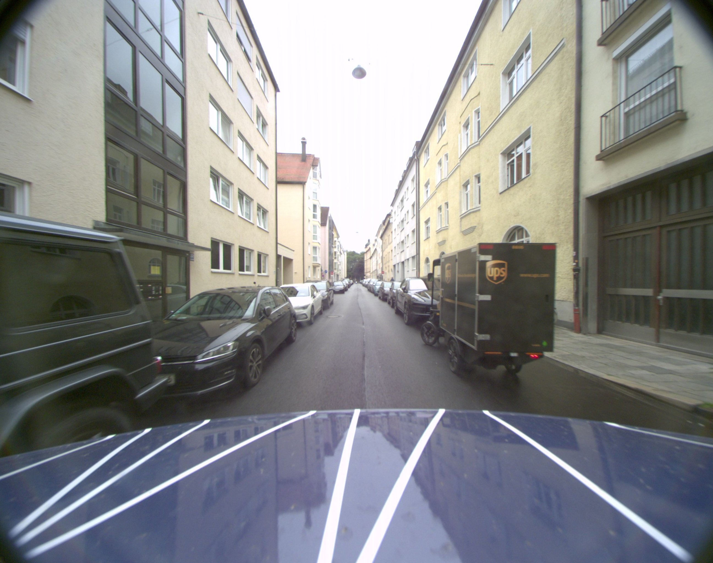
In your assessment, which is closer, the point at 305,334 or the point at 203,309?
the point at 203,309

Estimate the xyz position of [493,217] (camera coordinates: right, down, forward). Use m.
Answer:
(5.89, -2.93, 10.91)

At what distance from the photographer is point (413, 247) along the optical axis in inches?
1034

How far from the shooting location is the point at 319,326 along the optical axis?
913cm

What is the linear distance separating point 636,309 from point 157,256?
1300 centimetres

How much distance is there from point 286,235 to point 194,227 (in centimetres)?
1927

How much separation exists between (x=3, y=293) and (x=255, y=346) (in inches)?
361

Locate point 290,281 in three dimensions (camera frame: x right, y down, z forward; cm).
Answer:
(-594, -21, 2215)

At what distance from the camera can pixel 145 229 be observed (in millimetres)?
8155

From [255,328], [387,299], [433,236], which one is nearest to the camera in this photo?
[255,328]

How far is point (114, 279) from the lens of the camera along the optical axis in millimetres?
10624

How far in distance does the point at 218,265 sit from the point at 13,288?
213 inches

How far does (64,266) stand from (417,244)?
79.2 ft

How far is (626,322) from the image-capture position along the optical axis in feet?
19.4

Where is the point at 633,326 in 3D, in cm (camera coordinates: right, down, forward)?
(635, 97, 576)

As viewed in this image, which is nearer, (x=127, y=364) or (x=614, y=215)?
(x=127, y=364)

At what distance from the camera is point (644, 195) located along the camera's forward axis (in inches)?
215

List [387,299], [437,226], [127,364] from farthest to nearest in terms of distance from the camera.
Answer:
[437,226], [387,299], [127,364]

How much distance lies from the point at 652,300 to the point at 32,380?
900cm

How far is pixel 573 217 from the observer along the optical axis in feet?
22.4

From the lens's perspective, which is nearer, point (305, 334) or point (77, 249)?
point (77, 249)

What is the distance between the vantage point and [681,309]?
4.92 m

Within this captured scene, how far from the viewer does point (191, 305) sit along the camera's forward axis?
4.62m
